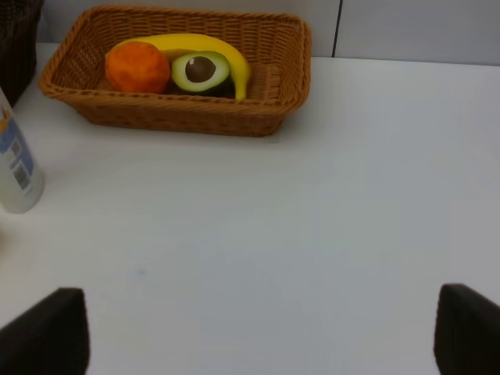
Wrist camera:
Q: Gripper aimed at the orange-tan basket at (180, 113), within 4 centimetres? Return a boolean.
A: false
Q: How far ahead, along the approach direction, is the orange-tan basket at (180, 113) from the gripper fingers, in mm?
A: 417 millimetres
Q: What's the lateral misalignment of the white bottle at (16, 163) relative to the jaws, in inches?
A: left: 8.8 inches
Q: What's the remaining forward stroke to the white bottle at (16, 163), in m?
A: 0.327 metres
